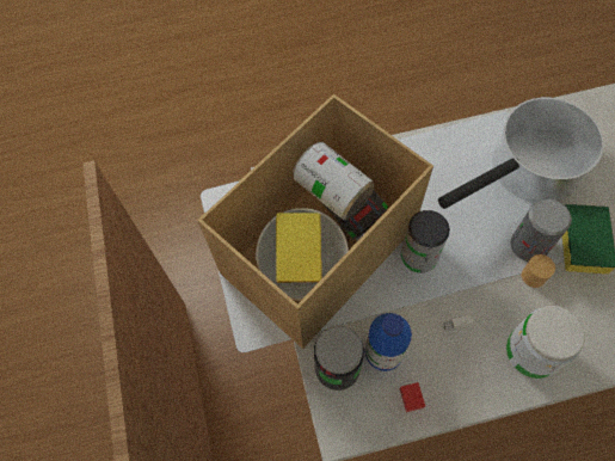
need distance the jar seen at <545, 342> to the can seen at <424, 240>
[a] 23 cm [b] 13 cm
=> a
camera to the bottle seen at <387, 342> distance pls
[a] 93 cm [b] 146 cm
=> a
At what distance from the camera does the can seen at <424, 240> appear?
[a] 100 cm [b] 68 cm [c] 147 cm
=> a
